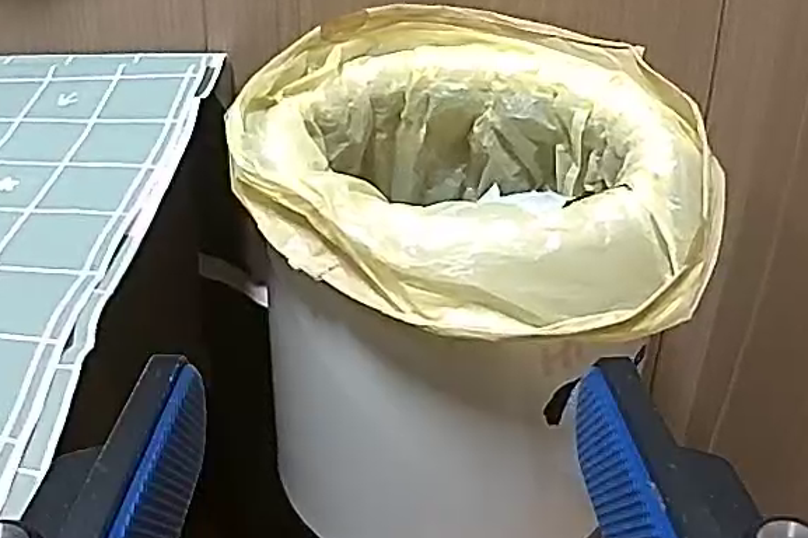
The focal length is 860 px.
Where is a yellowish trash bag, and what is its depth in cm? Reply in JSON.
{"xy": [475, 173], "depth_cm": 57.1}
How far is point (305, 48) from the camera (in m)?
0.516
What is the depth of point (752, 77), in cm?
59.0
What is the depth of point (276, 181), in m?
0.405
